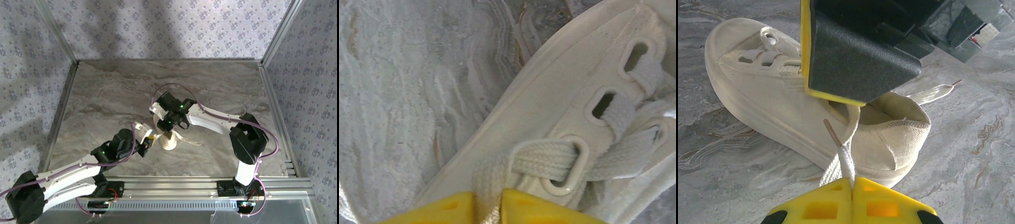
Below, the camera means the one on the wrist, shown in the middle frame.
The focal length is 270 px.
Q: What's the fingertip-to-target distance if the target is the eyelets located at (575, 166) (cm)?
A: Something like 3.4 centimeters.
